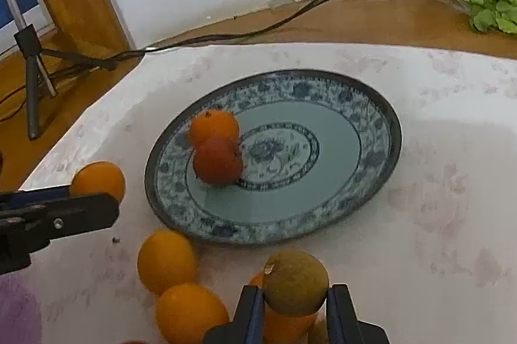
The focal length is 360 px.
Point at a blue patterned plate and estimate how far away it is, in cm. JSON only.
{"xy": [320, 138], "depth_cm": 25.2}
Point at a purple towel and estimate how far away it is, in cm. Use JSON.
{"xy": [10, 329], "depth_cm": 17.3}
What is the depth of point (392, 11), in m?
0.410
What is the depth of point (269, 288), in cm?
11.7
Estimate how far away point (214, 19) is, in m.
0.484
